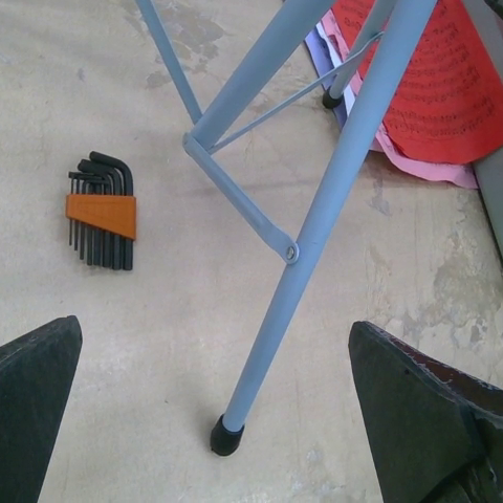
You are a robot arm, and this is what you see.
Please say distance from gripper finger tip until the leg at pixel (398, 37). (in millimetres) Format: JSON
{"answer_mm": 128}
